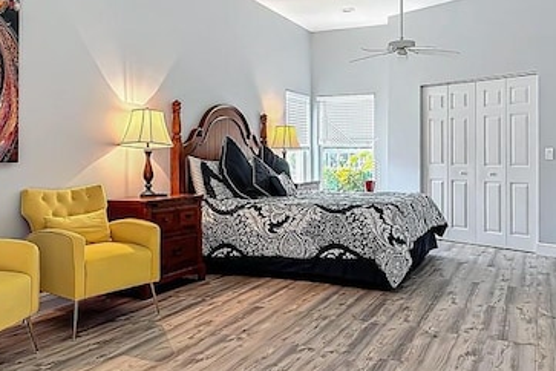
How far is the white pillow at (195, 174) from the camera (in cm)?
561.7
